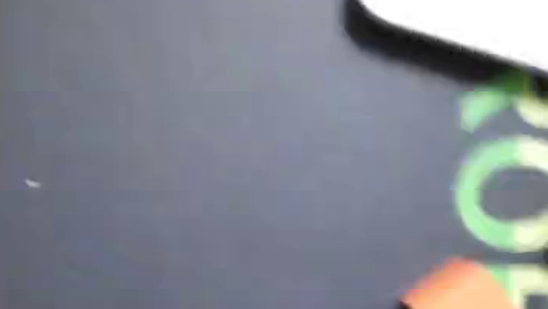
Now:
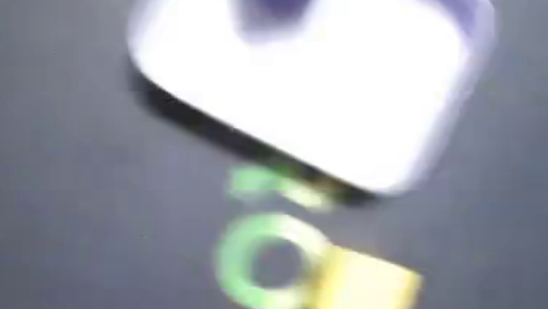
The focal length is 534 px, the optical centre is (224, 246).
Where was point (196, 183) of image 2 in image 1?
[423, 116]
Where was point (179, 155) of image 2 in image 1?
[402, 90]
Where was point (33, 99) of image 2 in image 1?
[250, 58]
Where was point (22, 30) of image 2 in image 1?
out of view
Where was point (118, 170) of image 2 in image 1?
[339, 116]
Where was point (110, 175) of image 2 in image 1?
[332, 122]
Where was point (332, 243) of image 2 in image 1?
out of view
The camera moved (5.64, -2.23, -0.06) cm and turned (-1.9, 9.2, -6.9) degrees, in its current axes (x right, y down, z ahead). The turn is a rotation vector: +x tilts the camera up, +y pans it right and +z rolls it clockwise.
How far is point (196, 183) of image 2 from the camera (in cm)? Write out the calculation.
In image 1: (423, 116)
Lens distortion: small
Corrected for the turn = (423, 116) rotated by (1.9, -9.2, 6.9) degrees = (346, 123)
Shift in x = 346 - 196 = 150 px
Pixels from centre = 346 - 224 = 122 px
Depth = (focal length × move right - pixels from centre × move ahead) / shift = (534 × 5.64 - 122 × (-0.06)) / 150 = (3011.76 - (-7.32)) / 150 = 3019.08 / 150 = 20.1 cm
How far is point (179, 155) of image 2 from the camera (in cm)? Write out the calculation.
In image 1: (402, 90)
Lens distortion: small
Corrected for the turn = (402, 90) rotated by (1.9, -9.2, 6.9) degrees = (330, 94)
Shift in x = 330 - 179 = 151 px
Pixels from centre = 330 - 224 = 106 px
Depth = (focal length × move right - pixels from centre × move ahead) / shift = (534 × 5.64 - 106 × (-0.06)) / 151 = (3011.76 - (-6.36)) / 151 = 3018.12 / 151 = 20.0 cm
